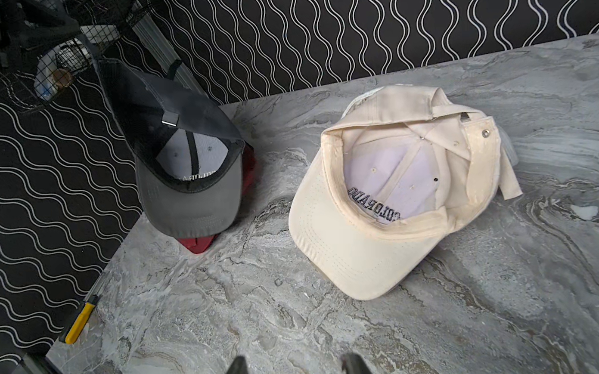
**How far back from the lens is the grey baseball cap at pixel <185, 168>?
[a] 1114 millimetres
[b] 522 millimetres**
b

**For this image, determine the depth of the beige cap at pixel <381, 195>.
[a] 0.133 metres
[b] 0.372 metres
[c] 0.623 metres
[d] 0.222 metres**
b

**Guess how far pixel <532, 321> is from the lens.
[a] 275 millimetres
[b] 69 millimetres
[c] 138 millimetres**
a

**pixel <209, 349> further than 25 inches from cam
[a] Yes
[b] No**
b

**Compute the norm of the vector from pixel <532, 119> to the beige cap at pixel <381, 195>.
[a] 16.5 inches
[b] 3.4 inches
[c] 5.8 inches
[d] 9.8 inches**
d

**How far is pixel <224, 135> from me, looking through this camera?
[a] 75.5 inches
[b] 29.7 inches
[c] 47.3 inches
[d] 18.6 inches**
d

